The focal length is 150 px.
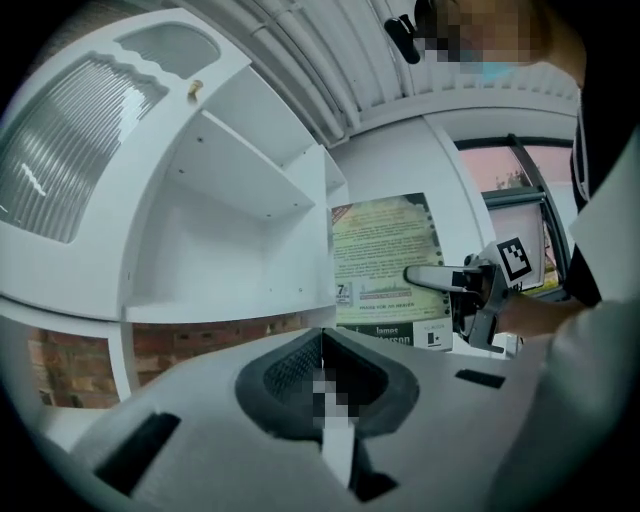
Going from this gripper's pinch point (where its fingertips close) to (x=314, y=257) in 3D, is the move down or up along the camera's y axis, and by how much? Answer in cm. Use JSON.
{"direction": "up", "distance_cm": 4.5}

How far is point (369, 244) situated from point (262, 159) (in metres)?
0.288

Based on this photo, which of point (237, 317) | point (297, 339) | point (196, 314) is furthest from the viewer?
point (237, 317)

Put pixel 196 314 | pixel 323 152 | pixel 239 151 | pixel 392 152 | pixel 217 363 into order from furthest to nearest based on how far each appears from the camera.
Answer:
1. pixel 392 152
2. pixel 323 152
3. pixel 239 151
4. pixel 196 314
5. pixel 217 363

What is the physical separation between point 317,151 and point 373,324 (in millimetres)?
641

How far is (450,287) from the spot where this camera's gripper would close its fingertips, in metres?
0.165

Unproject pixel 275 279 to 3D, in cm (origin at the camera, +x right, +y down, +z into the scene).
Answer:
(-15.3, 8.5, 50.2)

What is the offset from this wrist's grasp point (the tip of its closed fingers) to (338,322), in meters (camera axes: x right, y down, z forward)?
(0.020, 0.050, 0.108)

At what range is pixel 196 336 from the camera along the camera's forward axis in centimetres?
35.1

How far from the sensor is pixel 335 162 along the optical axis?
1350 millimetres

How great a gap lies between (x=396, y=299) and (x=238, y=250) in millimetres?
472

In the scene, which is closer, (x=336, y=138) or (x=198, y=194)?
(x=198, y=194)

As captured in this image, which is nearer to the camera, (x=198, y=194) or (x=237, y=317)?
(x=237, y=317)

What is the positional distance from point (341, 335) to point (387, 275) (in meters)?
0.147

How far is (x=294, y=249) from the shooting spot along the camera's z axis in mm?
485

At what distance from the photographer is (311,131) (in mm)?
1224

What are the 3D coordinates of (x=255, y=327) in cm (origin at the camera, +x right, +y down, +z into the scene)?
(-26.2, 29.5, 55.0)

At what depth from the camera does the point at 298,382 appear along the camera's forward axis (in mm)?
71

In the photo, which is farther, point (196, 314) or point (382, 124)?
point (382, 124)

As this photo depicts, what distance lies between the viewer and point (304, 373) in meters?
0.076

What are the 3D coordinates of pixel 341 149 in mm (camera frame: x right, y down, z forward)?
(217, -1077, 1355)

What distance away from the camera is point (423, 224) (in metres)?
0.209

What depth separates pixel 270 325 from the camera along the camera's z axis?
0.619m

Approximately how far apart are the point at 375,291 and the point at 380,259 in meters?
0.049

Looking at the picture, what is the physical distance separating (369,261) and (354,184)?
3.787 feet

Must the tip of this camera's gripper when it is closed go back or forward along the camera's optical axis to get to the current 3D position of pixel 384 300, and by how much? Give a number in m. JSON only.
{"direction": "forward", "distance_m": 0.095}

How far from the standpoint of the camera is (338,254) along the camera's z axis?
0.248 metres
